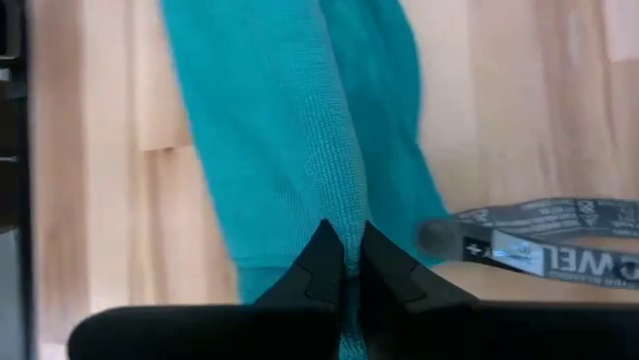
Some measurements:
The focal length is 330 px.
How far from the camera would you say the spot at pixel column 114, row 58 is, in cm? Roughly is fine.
Its depth is about 20 centimetres.
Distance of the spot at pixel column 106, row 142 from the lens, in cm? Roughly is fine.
20 centimetres or so.
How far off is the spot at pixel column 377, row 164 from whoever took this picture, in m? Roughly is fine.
About 0.14 metres from the camera.
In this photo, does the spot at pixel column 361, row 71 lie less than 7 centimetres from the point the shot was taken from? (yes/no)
no
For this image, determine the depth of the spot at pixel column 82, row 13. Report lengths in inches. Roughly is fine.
I'd say 8 inches.
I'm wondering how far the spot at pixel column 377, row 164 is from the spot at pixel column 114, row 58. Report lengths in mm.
Approximately 173 millimetres.
